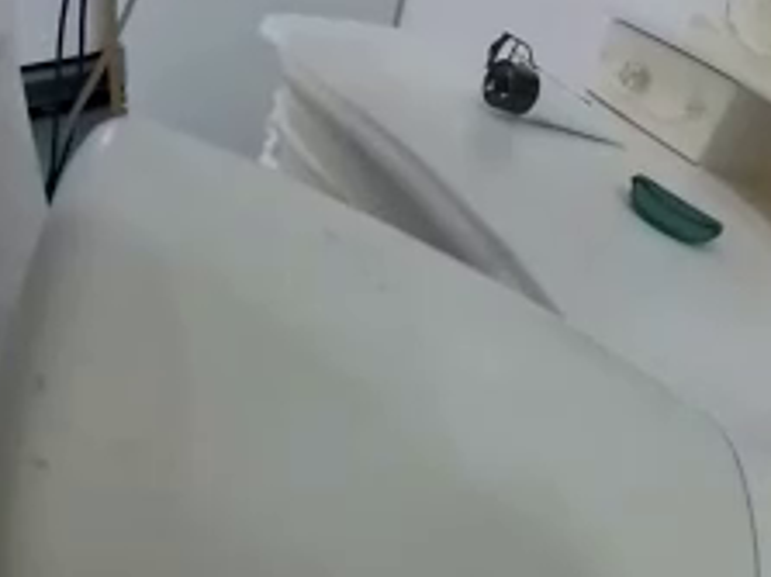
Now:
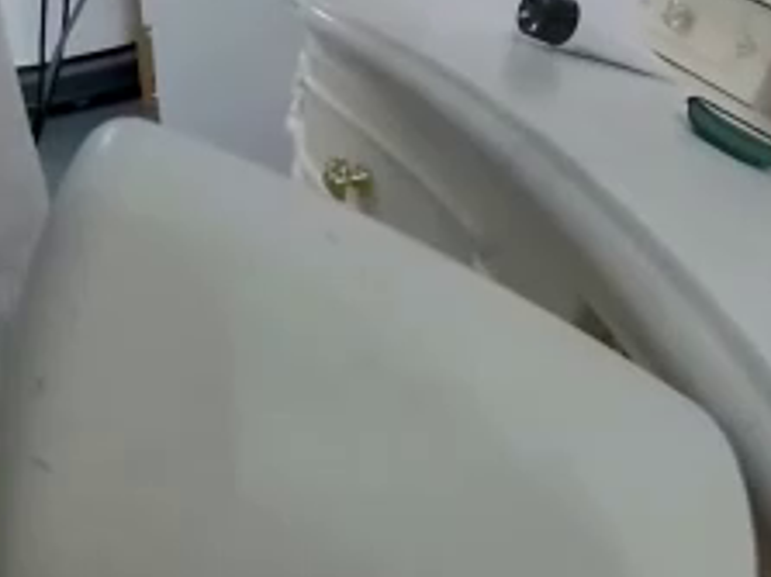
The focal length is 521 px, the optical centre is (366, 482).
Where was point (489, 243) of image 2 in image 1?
hidden
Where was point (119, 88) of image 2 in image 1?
[94, 94]
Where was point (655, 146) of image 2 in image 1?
[595, 226]
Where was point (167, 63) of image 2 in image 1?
[141, 81]
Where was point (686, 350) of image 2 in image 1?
hidden
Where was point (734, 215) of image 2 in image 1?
[656, 299]
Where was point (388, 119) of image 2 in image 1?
[357, 180]
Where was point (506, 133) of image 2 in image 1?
[461, 219]
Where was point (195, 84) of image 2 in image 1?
[167, 103]
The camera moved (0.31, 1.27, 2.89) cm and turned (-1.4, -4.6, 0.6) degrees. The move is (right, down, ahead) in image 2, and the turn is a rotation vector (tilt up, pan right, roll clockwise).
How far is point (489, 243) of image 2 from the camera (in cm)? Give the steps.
Match in image 1: hidden, so can't triangulate
Depth by eye ~ 21.7 cm
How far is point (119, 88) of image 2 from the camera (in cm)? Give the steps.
Match in image 1: (94, 94)
Lens distortion: too large to triangulate
Depth by eye ~ 192.0 cm
